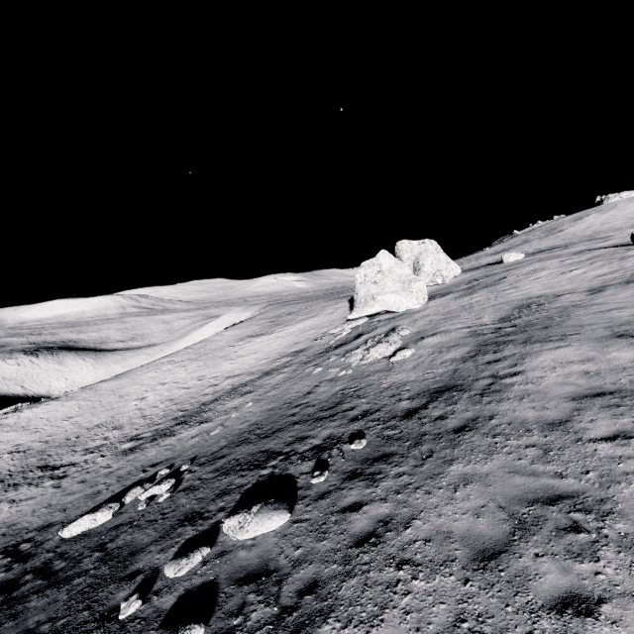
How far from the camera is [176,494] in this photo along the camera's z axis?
471 inches

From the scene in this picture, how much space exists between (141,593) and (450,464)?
25.1 feet

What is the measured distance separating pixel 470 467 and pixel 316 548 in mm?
3820

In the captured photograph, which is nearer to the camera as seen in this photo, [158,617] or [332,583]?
[332,583]

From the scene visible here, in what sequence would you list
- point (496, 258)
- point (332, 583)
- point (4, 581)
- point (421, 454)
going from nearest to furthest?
point (332, 583)
point (421, 454)
point (4, 581)
point (496, 258)

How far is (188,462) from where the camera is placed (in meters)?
14.6

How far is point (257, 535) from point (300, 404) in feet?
28.3

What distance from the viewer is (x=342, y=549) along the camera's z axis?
6.29 meters

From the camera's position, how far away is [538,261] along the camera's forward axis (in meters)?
31.4

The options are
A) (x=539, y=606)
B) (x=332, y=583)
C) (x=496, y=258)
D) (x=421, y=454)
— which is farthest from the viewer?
(x=496, y=258)

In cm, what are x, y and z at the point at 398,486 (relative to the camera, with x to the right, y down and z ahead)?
(193, 400, 747)

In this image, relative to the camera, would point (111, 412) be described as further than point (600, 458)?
Yes

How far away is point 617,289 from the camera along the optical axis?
16.3m

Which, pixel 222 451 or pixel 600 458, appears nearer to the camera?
pixel 600 458

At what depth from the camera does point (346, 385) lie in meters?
16.1

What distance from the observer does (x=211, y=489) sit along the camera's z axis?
1119 centimetres

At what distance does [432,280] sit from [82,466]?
36.7 metres

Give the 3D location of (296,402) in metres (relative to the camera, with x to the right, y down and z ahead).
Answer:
(-1.08, 4.57, 16.92)

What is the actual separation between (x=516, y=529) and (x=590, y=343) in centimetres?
877

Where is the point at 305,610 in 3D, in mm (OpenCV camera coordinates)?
(-190, 4908, 5297)

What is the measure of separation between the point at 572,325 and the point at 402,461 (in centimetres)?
1030

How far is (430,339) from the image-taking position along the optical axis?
1745 cm

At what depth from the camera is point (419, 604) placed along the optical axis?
475cm
